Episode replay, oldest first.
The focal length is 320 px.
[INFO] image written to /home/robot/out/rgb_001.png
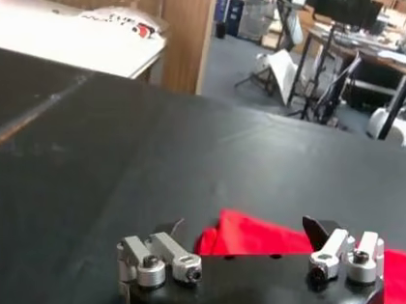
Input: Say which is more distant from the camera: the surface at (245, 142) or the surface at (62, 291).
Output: The surface at (245, 142)
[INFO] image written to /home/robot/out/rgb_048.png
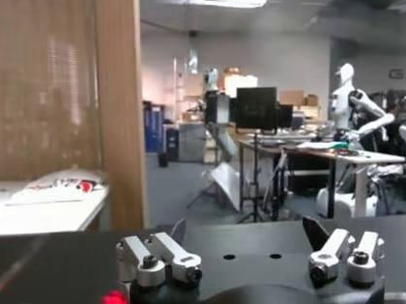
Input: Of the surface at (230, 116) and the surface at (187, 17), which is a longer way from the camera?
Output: The surface at (187, 17)
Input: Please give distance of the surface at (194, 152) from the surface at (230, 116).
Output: Roughly 3564 mm
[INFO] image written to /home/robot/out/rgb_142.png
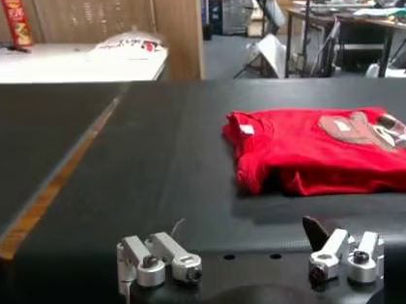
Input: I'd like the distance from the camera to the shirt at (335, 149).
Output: Roughly 387 mm
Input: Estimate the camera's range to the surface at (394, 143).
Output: Roughly 408 mm
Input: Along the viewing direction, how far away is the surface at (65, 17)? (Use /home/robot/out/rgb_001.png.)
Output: Roughly 931 mm
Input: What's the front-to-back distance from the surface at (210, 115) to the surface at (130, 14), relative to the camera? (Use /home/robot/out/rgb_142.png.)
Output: Roughly 839 mm
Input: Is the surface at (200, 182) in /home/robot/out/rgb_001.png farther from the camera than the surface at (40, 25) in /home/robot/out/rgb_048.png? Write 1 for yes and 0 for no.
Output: 0
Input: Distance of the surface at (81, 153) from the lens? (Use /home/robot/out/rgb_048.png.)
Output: Roughly 1437 mm
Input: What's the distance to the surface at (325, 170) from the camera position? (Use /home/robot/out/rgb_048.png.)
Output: Roughly 4120 mm
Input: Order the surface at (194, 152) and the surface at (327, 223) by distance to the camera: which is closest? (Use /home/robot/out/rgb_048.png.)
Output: The surface at (327, 223)
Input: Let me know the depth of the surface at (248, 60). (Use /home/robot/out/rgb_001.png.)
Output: Roughly 4655 mm
